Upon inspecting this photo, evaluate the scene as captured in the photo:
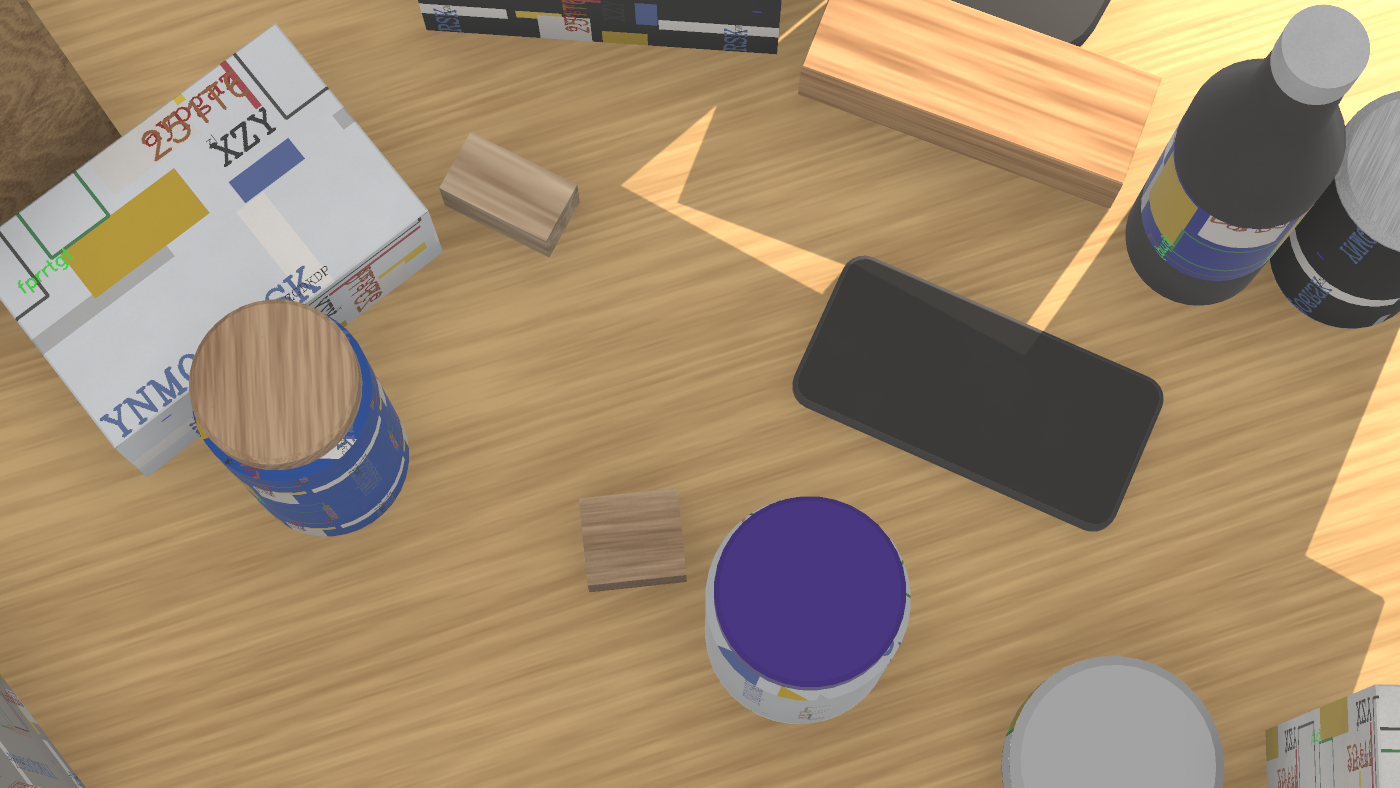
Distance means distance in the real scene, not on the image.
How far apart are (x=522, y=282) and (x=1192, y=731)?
1.095 ft

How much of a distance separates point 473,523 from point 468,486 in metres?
0.016

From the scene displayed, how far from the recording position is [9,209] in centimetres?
103.4

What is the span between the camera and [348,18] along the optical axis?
1.105 metres

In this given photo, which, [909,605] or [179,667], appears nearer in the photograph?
[909,605]

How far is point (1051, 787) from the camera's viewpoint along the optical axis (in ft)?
3.273

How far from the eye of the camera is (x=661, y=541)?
103.5 cm

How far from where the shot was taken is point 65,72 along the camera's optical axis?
98.7 cm

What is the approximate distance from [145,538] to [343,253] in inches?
5.92

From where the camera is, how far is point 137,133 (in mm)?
1028

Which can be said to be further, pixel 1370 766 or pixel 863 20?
pixel 863 20

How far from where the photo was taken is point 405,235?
102.9cm

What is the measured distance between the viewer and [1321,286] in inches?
40.70

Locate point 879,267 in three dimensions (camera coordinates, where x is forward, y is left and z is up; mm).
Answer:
(1072, -76, 53)

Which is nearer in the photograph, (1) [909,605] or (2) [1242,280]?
(1) [909,605]

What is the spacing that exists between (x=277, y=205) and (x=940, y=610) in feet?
1.040

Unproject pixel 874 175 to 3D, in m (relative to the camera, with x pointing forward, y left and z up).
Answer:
(1.090, -0.075, 0.094)
